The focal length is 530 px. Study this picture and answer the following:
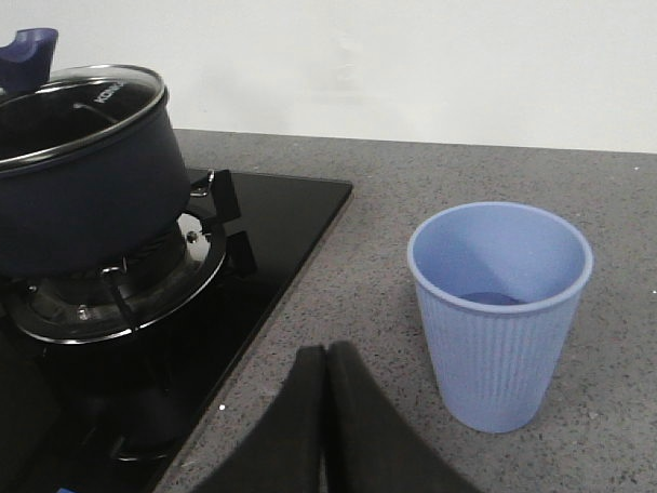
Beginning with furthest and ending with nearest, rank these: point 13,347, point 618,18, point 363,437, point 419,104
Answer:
point 419,104
point 618,18
point 13,347
point 363,437

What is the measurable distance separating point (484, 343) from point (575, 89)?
352mm

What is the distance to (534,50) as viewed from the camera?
0.483 meters

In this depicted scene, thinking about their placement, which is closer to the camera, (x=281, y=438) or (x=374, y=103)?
(x=281, y=438)

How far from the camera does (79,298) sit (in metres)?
0.395

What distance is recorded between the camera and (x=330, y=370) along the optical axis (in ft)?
0.324

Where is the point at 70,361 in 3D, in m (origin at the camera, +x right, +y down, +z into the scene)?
(-0.179, 0.080, 0.373)

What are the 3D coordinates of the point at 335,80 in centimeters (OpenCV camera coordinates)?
(0.8, -18.0, 57.4)

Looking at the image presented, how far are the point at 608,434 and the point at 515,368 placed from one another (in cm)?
8.3

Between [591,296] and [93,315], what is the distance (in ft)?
1.156

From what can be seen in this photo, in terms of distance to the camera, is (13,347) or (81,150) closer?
(81,150)

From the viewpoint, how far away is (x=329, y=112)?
602 millimetres

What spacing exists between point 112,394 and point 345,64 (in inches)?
15.35

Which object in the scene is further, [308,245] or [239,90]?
[239,90]

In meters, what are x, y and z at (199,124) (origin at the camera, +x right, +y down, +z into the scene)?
(-0.167, -0.157, 0.684)

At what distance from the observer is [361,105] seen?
58.1cm

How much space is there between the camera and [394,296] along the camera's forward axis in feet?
1.280

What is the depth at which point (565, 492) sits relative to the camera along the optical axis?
263mm

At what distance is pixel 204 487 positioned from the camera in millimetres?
65

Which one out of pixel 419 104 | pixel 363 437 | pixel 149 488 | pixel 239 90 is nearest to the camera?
pixel 363 437

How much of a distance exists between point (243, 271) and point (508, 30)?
0.322 meters

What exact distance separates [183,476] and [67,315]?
16.5 cm

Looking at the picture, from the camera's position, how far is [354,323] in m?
0.374
